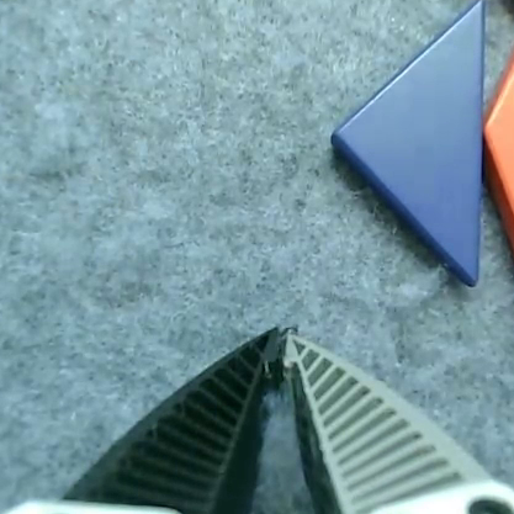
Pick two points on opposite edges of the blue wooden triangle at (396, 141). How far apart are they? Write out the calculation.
True size ≈ 3.4 cm
Edges: (332, 140), (482, 143)
Size in pixels = sqrt((482 - 332)^2 + (143 - 140)^2) = 150 px
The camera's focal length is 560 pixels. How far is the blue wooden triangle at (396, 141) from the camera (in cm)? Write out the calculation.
Depth = focal length * true size / size in pixels = 560 * 3.4 / 150 = 12.7 cm
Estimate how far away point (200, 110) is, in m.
0.132
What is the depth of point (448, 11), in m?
0.135
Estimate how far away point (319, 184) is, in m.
0.133
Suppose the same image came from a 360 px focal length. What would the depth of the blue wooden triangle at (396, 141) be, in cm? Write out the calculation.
Depth = focal length * true size / size in pixels = 360 * 3.4 / 150 = 8.2 cm
